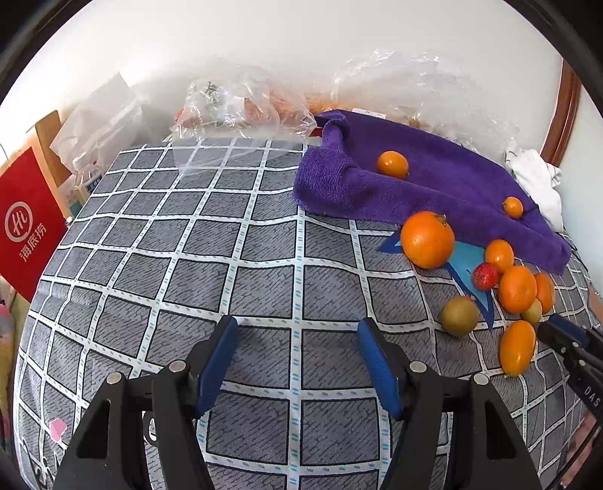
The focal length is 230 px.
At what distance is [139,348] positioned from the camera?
0.10m

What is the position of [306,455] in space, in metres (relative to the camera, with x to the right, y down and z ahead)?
(0.004, 0.087, 0.077)

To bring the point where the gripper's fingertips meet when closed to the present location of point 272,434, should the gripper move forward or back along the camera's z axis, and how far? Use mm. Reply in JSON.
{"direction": "back", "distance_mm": 47}

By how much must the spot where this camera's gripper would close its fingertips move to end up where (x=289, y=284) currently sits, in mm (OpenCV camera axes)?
(-5, -21, 5)

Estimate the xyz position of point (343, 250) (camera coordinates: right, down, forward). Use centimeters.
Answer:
(3.2, -0.7, 16.0)

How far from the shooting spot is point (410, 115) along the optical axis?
13.26 inches

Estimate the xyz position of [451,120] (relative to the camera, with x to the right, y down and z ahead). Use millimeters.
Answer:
(301, -276, 316)

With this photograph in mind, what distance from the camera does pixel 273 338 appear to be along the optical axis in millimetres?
116

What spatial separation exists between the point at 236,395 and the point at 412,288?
12.5 centimetres

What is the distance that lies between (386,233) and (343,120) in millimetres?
147

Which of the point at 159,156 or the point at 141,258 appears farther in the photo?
the point at 159,156

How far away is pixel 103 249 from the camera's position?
0.14m

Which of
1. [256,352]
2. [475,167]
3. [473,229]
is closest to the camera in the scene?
[256,352]

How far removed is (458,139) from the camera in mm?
301

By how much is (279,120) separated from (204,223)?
172mm

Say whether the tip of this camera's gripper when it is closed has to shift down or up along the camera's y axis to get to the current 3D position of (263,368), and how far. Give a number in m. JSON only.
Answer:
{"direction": "down", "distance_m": 0.019}

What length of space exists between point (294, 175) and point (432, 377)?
0.20 meters

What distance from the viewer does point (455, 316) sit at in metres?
0.11

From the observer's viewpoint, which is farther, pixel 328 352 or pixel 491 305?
pixel 491 305

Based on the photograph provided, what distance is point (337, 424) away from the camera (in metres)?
0.09

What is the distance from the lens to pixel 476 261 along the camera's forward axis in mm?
165

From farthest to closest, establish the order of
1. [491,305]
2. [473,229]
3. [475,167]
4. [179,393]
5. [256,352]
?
[475,167] > [473,229] > [491,305] > [256,352] > [179,393]

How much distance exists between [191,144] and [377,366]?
284 millimetres

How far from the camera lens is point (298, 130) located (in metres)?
0.23

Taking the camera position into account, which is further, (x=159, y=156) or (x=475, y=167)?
(x=475, y=167)

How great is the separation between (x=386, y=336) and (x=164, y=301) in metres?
0.13

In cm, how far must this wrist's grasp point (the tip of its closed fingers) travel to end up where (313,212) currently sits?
8.4
